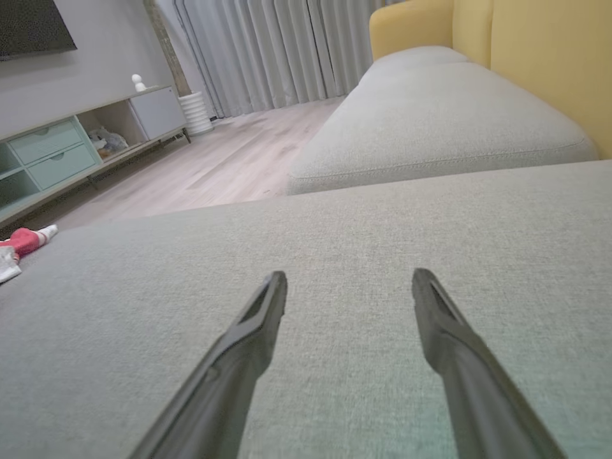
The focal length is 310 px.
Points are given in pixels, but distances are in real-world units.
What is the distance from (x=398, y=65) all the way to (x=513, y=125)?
122.8cm

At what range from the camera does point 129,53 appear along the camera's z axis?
115.69 inches

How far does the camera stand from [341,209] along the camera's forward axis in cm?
33.3

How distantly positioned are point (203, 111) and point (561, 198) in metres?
3.469

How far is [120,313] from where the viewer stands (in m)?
0.267

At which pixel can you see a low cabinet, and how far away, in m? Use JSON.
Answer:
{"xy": [44, 153], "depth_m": 1.947}

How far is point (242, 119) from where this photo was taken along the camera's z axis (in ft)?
11.796

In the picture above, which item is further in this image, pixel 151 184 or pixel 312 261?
pixel 151 184

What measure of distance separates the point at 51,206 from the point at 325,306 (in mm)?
2692

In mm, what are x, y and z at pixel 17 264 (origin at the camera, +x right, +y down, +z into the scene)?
(-390, 49, 456)

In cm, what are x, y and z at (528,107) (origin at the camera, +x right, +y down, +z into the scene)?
(43.3, -24.1, 58.0)

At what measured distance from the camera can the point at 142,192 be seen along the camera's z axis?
2045mm

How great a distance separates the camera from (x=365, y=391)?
15.0 cm

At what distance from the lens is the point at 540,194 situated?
26.5cm

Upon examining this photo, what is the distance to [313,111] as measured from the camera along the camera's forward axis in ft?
10.089

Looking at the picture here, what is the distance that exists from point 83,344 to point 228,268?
0.119 m

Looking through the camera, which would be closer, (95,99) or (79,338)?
(79,338)

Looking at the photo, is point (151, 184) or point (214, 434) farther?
point (151, 184)
